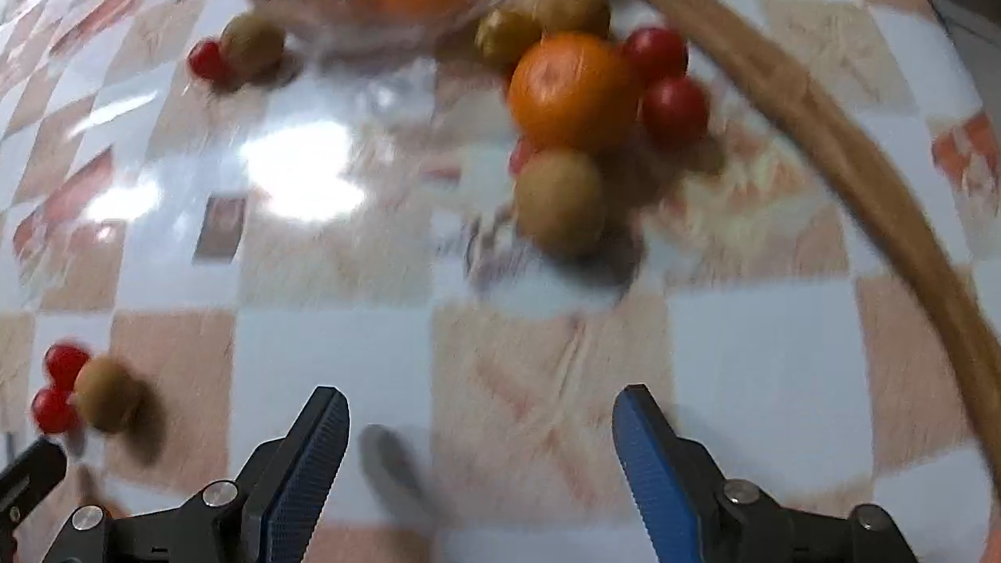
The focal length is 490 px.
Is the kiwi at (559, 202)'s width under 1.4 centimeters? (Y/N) N
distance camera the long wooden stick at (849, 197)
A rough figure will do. Roughly 12 centimeters from the viewpoint.
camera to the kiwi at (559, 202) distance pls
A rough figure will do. 12 centimeters, roughly.
